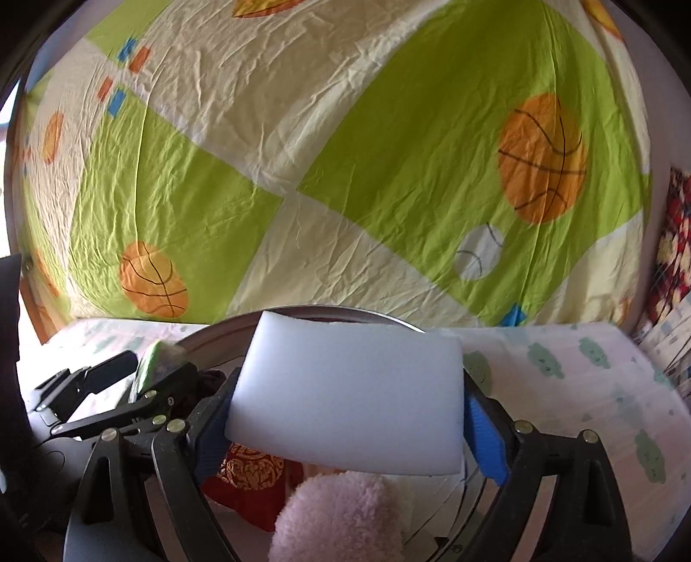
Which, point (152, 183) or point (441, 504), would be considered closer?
point (441, 504)

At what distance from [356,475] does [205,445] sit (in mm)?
70

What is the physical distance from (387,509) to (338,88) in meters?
0.316

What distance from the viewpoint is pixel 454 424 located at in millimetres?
85

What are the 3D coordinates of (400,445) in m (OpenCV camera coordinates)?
(0.018, 0.051, 0.081)

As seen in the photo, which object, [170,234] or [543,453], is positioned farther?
[170,234]

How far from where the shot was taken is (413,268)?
1.005ft

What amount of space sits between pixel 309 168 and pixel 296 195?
0.033 m

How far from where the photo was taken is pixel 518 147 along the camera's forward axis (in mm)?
215

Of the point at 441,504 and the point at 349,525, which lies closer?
the point at 349,525

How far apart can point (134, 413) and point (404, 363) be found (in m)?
0.129

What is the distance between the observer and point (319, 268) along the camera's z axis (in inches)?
12.71

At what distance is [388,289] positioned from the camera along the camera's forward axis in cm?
32.3

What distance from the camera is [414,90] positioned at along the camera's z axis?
0.663 feet

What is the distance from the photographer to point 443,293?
312 millimetres

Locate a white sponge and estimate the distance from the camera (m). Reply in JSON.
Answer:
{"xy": [346, 398], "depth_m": 0.090}

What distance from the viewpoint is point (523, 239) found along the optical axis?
0.262 metres

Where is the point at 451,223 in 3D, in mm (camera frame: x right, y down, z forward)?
(115, -83, 274)
